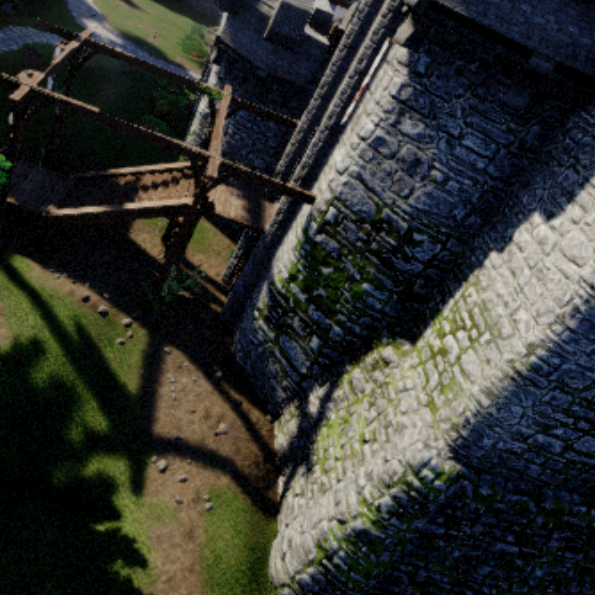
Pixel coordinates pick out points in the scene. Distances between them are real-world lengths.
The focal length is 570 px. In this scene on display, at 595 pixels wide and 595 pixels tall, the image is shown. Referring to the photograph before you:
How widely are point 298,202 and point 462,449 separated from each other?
29.4ft

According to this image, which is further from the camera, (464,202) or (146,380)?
(146,380)

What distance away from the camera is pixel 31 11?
38.3m

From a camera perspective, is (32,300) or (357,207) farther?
(32,300)

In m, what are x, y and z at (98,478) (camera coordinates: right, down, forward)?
(-5.66, 4.96, 16.38)

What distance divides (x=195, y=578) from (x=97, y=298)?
923cm

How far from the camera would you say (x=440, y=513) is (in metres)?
15.4

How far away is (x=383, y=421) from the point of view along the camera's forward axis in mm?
16261

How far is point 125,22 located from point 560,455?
46914 mm

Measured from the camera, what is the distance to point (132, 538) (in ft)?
51.2

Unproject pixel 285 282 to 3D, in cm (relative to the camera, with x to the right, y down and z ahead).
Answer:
(-48, -61, 1918)

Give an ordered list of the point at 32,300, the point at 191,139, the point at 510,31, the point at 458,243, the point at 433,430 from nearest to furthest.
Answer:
the point at 510,31, the point at 433,430, the point at 458,243, the point at 32,300, the point at 191,139

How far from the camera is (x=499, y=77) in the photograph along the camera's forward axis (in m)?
13.7

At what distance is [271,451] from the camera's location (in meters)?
20.0

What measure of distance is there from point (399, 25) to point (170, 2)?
49.5 meters

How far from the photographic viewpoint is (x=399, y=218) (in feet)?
53.0

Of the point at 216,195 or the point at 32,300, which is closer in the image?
the point at 32,300

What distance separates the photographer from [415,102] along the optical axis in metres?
15.0

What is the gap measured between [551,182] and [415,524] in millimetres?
8433

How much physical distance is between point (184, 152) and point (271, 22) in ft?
29.7

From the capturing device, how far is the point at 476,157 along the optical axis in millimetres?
14688

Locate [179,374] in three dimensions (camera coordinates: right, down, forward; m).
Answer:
(-4.08, 2.49, 19.53)

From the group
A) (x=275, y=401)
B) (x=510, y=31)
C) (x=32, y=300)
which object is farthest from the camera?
(x=275, y=401)
